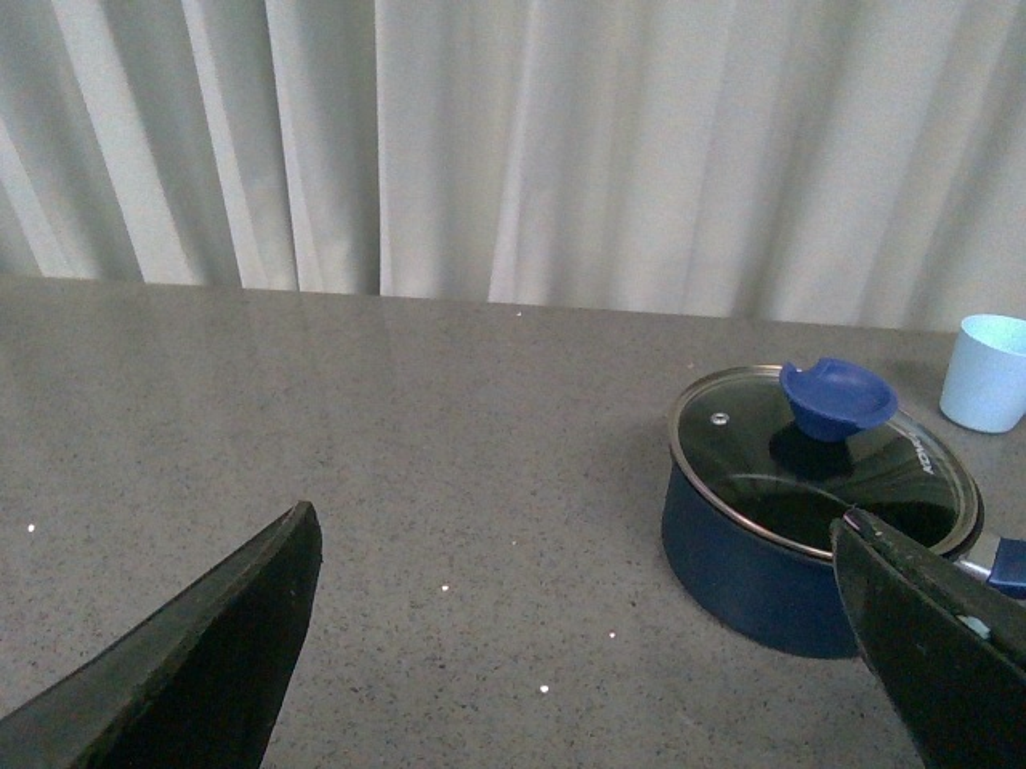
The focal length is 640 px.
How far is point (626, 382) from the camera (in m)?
0.61
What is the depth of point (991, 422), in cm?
54.6
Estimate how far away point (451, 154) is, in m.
0.67
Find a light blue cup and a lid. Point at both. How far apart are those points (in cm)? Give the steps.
Light blue cup: pixel (985, 383), depth ≈ 53.5 cm
Lid: pixel (924, 489), depth ≈ 35.4 cm
Difference across the image ≈ 18.0 cm
Depth difference = 53.5 − 35.4 = 18.1 cm
Total distance = √(difference across the image² + depth difference²) = √(18.0² + 18.1²) = 25.5 cm
